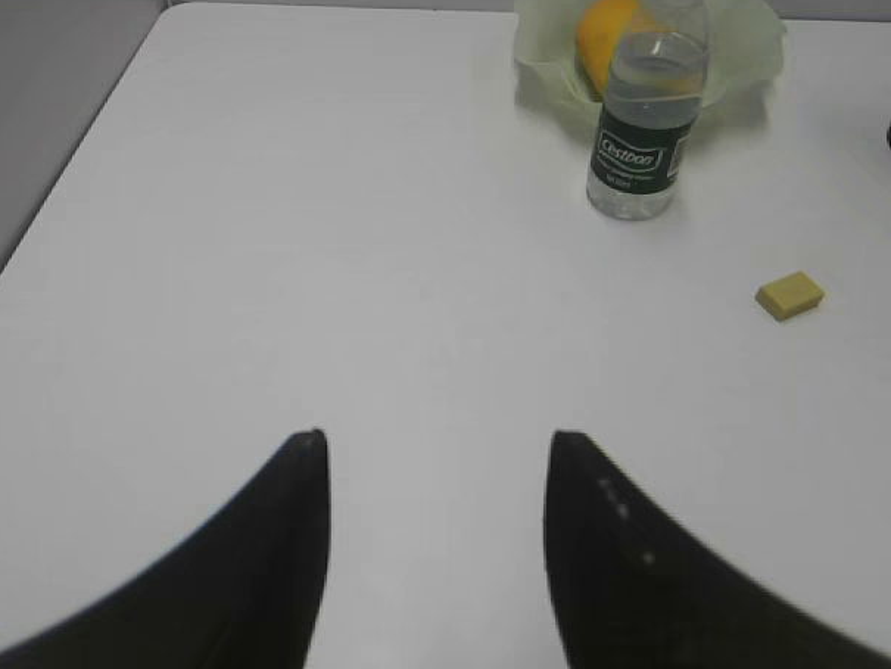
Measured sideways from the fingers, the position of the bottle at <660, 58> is 133 millimetres right.
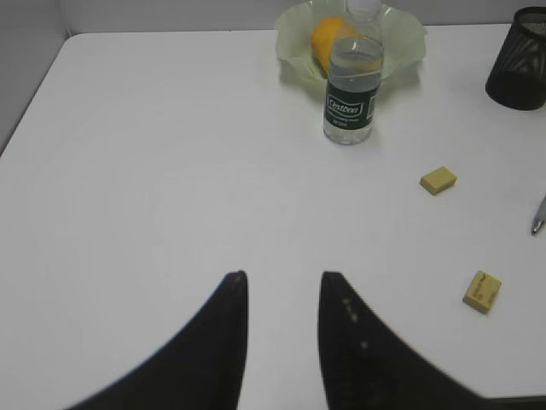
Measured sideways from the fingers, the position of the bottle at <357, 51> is 80 millimetres right.
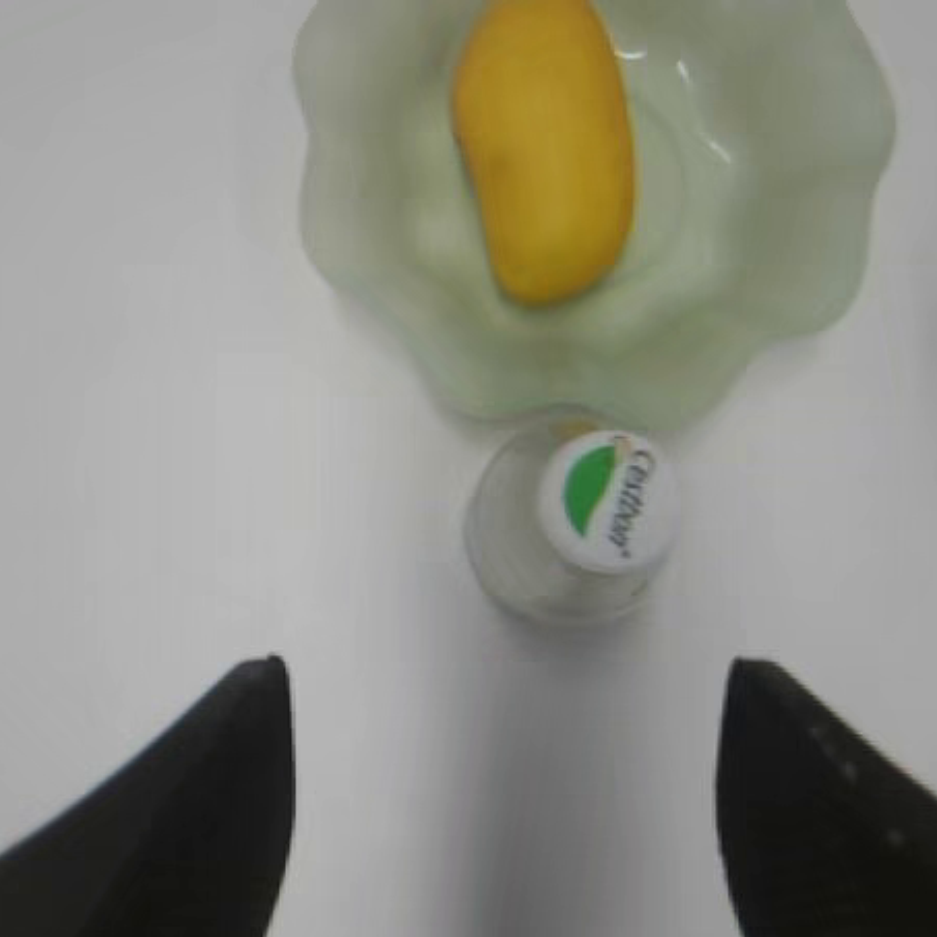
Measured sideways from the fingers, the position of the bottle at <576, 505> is 18 millimetres right.
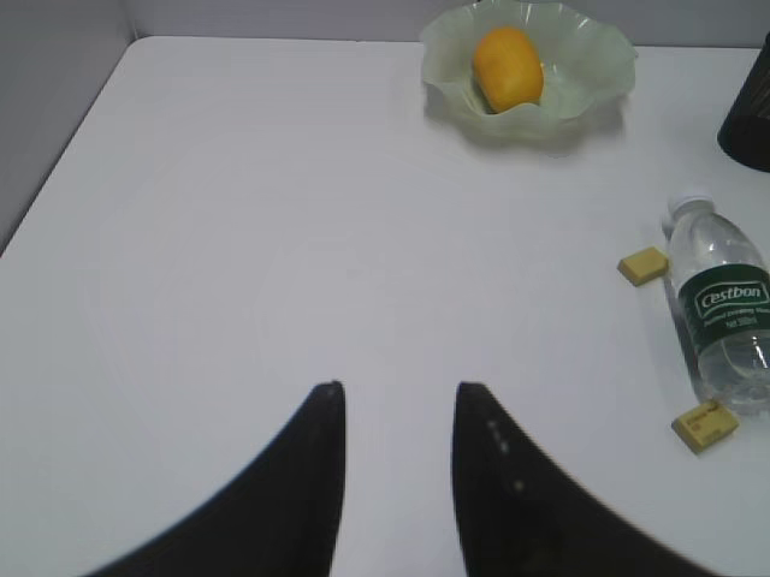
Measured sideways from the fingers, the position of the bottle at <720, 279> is 213 millimetres right.
